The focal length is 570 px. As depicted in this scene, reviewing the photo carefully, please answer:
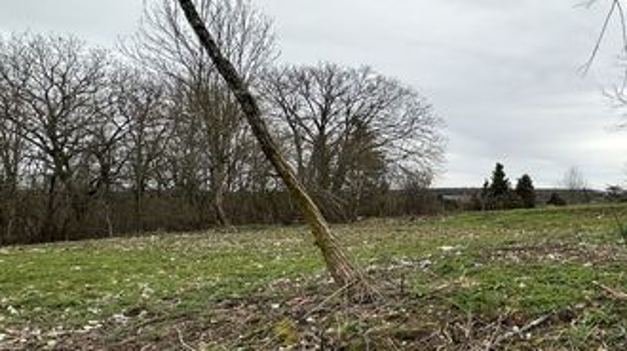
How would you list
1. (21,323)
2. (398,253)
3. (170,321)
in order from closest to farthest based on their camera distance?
1. (170,321)
2. (21,323)
3. (398,253)

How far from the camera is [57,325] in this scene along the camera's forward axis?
6018 millimetres

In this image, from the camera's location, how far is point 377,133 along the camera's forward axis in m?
33.2

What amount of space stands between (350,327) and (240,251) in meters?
9.13

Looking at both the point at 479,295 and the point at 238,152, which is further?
the point at 238,152

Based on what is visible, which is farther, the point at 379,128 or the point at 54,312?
the point at 379,128

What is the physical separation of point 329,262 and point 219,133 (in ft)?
71.2

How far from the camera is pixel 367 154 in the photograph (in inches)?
1247

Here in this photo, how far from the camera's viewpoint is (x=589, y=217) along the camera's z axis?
18.5m

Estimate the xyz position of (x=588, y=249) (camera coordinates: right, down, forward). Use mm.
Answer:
(3054, 831, 5875)

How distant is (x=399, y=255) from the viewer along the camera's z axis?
8.17 meters

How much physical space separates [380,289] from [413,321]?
954mm

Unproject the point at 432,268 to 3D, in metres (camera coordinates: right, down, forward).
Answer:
(1.21, 0.94, 5.59)

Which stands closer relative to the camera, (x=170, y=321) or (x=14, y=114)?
(x=170, y=321)

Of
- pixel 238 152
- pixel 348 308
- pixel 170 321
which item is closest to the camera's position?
pixel 348 308

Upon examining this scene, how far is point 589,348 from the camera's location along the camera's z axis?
9.33 ft

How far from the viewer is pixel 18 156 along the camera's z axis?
2905cm

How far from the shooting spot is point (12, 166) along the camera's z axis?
28.7 metres

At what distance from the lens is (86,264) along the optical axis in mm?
11314

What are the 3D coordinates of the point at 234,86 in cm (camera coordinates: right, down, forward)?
(-65, -81, 556)

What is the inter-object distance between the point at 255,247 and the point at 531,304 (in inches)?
411

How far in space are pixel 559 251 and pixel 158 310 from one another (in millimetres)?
4160

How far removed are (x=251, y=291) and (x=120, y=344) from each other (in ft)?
5.12
